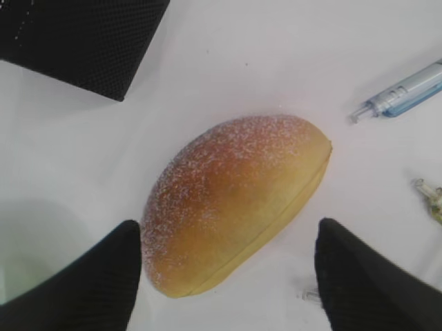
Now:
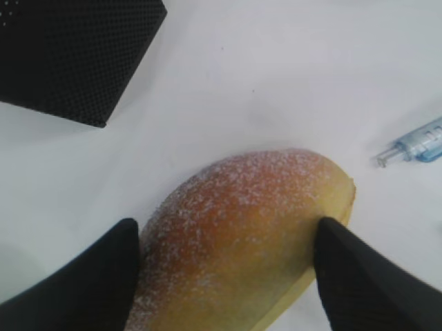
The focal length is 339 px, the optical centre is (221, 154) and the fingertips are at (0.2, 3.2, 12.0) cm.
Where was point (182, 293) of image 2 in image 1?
[191, 222]
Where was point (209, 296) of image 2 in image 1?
[211, 225]
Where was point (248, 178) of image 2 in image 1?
[243, 138]
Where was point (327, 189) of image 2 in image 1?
[306, 148]
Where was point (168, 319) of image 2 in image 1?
[180, 241]
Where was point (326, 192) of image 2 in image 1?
[305, 151]
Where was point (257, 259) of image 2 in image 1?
[247, 200]
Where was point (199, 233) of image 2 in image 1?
[203, 179]
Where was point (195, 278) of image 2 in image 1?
[200, 212]
